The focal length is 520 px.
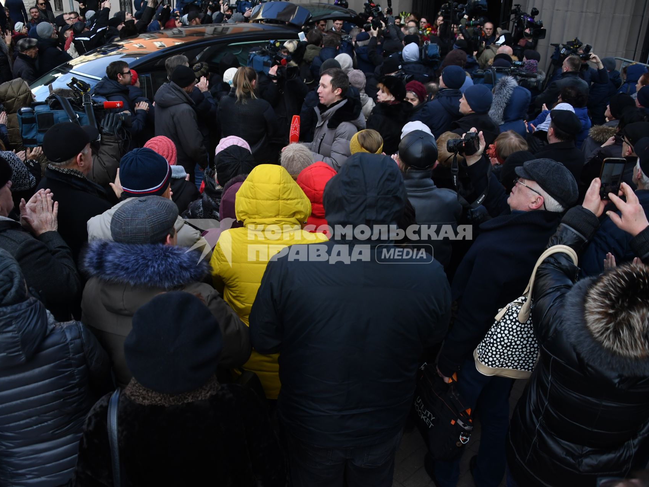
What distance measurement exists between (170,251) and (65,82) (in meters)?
5.64

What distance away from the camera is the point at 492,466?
2.88 metres

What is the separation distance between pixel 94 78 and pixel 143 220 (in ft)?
17.8

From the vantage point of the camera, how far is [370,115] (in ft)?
19.0

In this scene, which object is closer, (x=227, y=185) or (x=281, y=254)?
(x=281, y=254)

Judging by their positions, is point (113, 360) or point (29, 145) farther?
point (29, 145)

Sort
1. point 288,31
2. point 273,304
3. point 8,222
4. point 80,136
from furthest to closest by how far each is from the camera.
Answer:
point 288,31, point 80,136, point 8,222, point 273,304

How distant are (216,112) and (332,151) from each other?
1523 mm

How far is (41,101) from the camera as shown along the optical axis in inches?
195

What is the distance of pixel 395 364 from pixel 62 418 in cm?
134

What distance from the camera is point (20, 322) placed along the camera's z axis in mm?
1868

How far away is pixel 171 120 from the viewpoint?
5130mm

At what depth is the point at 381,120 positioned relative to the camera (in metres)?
4.82

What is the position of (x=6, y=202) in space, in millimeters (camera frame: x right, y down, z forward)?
(-1610, -205, 2638)

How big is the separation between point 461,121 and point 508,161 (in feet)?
4.39

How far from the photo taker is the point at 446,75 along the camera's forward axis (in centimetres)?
536

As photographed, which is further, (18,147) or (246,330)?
(18,147)

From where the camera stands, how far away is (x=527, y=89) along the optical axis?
6035 mm

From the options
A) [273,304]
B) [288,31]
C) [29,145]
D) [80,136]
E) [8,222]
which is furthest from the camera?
[288,31]

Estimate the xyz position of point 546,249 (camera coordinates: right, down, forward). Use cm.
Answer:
(97, 2, 226)

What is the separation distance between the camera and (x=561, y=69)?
7.52 meters

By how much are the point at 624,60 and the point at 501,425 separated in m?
9.76

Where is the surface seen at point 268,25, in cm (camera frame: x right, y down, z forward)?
(-96, -378, 901)
